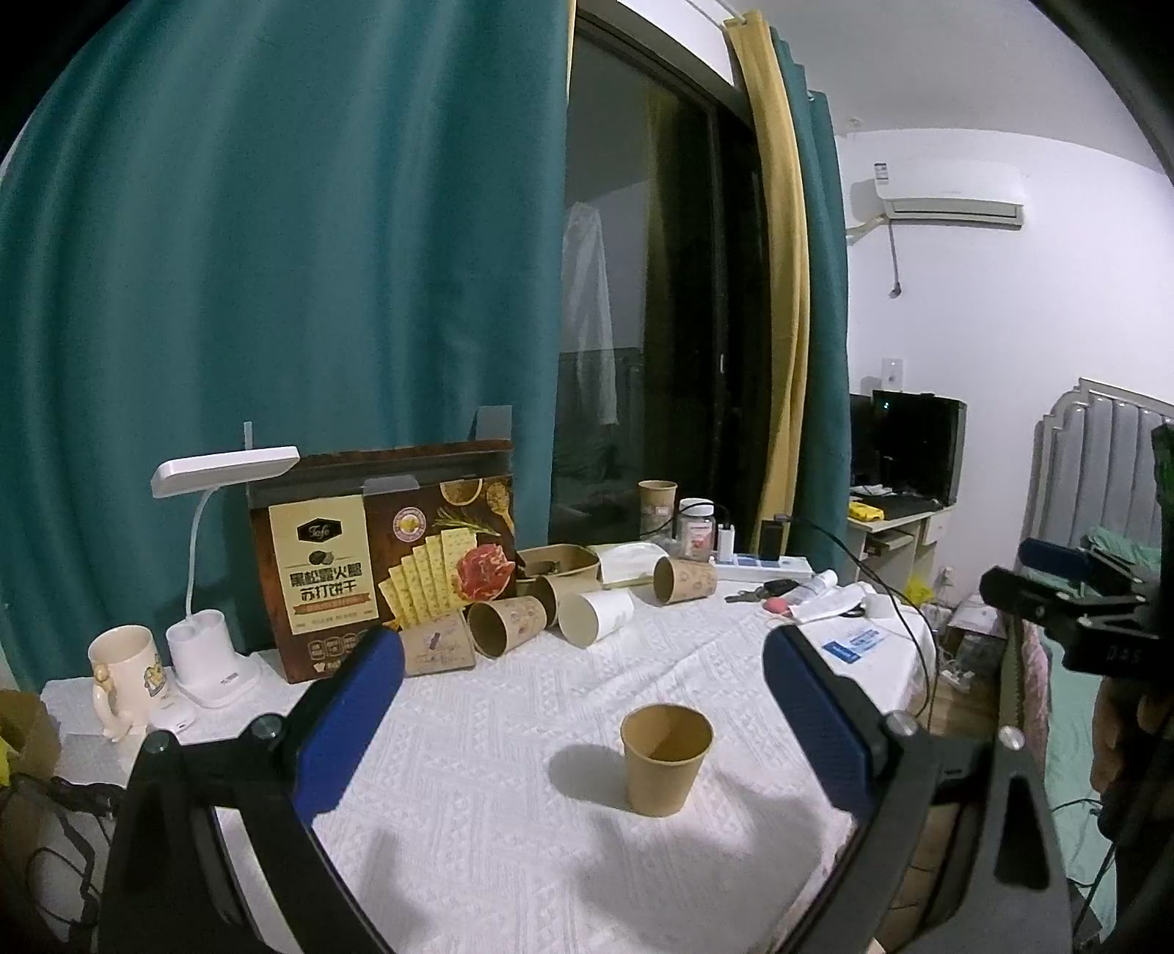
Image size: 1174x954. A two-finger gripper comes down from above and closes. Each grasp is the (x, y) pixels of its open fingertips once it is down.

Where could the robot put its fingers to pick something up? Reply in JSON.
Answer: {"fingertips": [[606, 750], [718, 763]]}

